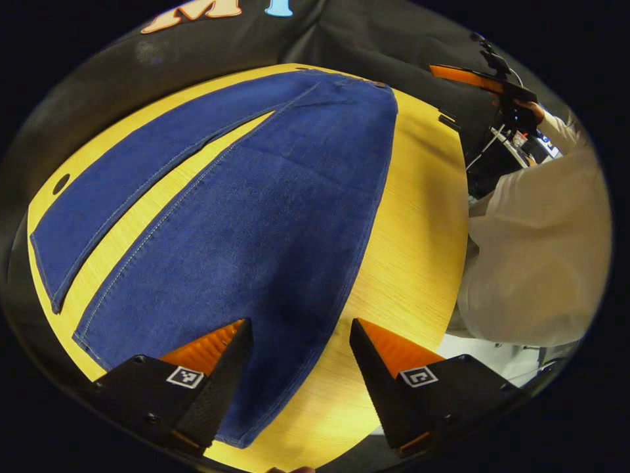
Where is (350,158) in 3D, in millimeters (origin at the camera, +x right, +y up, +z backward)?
(41, 98, -215)

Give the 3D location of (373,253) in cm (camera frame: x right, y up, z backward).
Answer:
(4.7, -1.5, -16.1)

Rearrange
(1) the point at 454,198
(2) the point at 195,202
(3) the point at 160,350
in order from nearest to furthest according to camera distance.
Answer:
(3) the point at 160,350
(2) the point at 195,202
(1) the point at 454,198

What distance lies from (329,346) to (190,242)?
0.134 m

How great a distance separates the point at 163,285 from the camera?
0.118m

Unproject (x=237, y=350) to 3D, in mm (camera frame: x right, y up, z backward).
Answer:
(-41, -71, -92)

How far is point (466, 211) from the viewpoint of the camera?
214 millimetres

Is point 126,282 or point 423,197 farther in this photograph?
point 423,197

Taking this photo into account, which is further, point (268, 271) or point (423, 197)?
point (423, 197)

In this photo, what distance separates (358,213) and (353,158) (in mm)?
86

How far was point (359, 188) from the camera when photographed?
7.58 inches

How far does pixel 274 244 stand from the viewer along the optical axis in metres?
0.150

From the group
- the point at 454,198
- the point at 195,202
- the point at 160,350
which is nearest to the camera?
the point at 160,350

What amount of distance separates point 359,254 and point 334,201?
57 millimetres

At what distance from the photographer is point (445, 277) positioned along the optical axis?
0.533ft

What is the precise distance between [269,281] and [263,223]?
52 millimetres

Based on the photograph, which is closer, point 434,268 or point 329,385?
point 329,385

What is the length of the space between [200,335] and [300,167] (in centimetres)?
18.5

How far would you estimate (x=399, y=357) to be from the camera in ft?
0.272

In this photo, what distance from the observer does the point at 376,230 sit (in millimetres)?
172

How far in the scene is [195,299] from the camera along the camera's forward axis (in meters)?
0.119

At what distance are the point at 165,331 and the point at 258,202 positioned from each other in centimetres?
13.8

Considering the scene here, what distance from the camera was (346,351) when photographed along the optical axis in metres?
0.123
